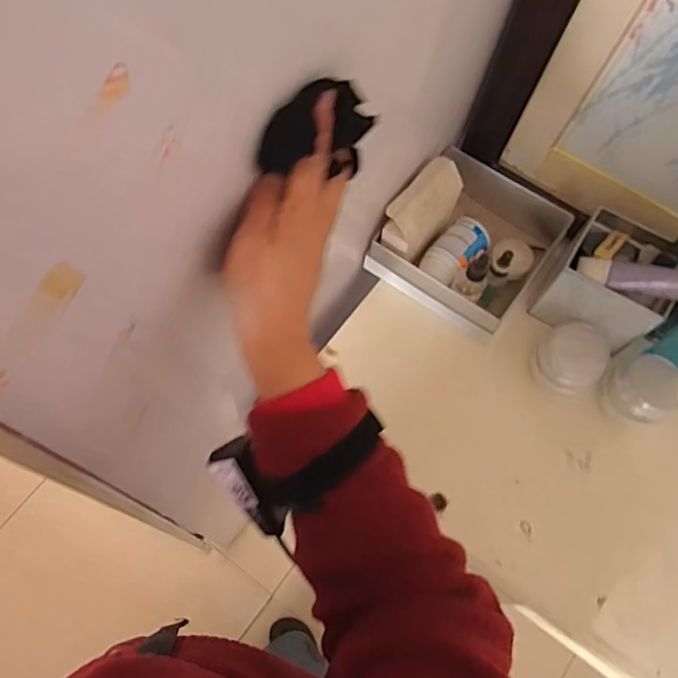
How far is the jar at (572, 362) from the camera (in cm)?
59.4
